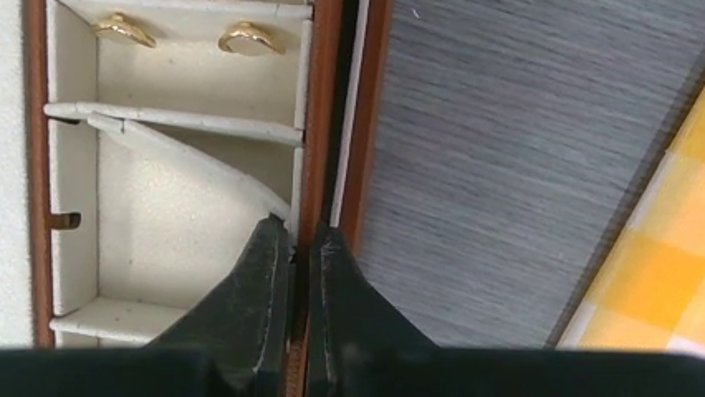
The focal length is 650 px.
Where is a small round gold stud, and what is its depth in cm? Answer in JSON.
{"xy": [245, 38], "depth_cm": 13.2}
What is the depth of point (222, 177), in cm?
13.8
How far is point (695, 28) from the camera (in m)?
0.190
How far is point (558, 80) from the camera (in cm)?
19.8
